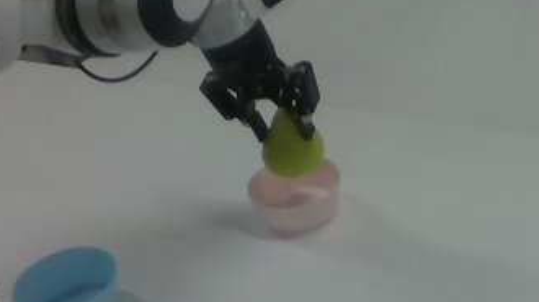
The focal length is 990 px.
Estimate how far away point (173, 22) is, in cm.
93.8
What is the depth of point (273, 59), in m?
1.111
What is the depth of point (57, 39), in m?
0.971
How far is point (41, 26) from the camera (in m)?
0.951
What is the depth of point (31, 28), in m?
0.936
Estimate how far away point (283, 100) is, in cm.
114.0
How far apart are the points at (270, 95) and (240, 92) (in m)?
0.035
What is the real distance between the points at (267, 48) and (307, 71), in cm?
5.4
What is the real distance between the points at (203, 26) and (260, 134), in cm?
20.1
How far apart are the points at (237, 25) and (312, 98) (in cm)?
14.3
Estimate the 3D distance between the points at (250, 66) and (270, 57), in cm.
2.7
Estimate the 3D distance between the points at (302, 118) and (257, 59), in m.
0.107
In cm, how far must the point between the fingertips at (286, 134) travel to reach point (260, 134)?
3.2
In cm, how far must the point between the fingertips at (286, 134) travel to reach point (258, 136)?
3.4
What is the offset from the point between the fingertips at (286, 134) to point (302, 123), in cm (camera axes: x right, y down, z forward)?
2.3, -1.2, -3.5
